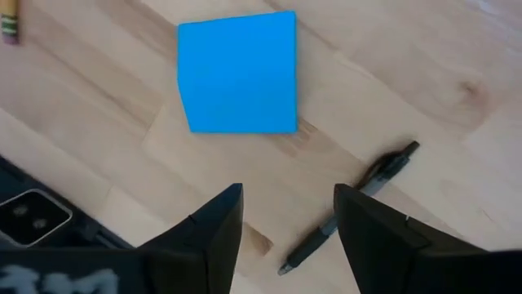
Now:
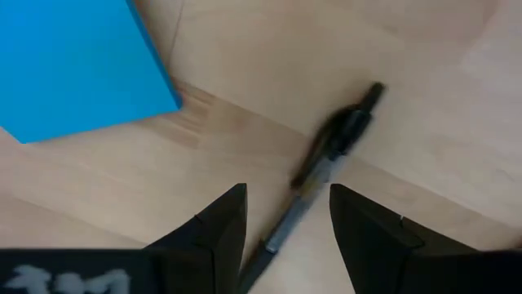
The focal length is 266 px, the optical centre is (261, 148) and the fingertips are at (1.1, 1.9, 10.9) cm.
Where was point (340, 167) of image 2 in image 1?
[381, 188]
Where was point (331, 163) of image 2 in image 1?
[377, 184]
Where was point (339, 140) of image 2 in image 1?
[384, 170]
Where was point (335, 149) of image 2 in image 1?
[381, 176]
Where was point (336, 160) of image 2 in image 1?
[380, 182]
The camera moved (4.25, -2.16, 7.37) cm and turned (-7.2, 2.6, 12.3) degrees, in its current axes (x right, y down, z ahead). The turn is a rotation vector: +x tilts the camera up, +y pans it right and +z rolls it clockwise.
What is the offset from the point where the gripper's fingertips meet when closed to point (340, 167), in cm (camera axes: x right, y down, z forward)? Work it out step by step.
Match in image 1: (381, 188)
Lens distortion: small
Corrected for the turn = (381, 188) rotated by (7.2, -2.6, -12.3) degrees = (368, 130)
Shift in y = 130 - 167 = -37 px
Pixels from centre = 130 - 148 = -18 px
Depth = (focal length * move down - pixels from centre * move ahead) / shift = (266 * (-2.16) - (-18) * 7.37) / (-37) = (-574.56 - (-132.66)) / (-37) = -441.9 / (-37) = 11.9 cm
Right of the camera = (x - centre x) * depth / focal length = (340 - 261) * 11.9 / 266 = 3.5 cm
Down from the camera = (y - centre y) * depth / focal length = (167 - 148) * 11.9 / 266 = 0.8 cm
From the fingertips = (right, down, depth) - fingertips = (3.5, 0.8, 11.9) - (1.1, 1.9, 10.9) = (2.4, -1.1, 1.0) cm
Between the fingers? maybe
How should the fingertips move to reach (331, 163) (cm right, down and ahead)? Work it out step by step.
Match in image 1: (377, 184)
Lens distortion: small
Corrected for the turn = (377, 184) rotated by (7.2, -2.6, -12.3) degrees = (364, 127)
Shift in y = 127 - 163 = -36 px
Pixels from centre = 127 - 148 = -21 px
Depth = (focal length * move down - pixels from centre * move ahead) / shift = (266 * (-2.16) - (-21) * 7.37) / (-36) = (-574.56 - (-154.77)) / (-36) = -419.79 / (-36) = 11.7 cm
Right of the camera = (x - centre x) * depth / focal length = (331 - 261) * 11.7 / 266 = 3.1 cm
Down from the camera = (y - centre y) * depth / focal length = (163 - 148) * 11.7 / 266 = 0.7 cm
From the fingertips = (right, down, depth) - fingertips = (3.1, 0.7, 11.7) - (1.1, 1.9, 10.9) = (2.0, -1.2, 0.8) cm
Between the fingers? maybe
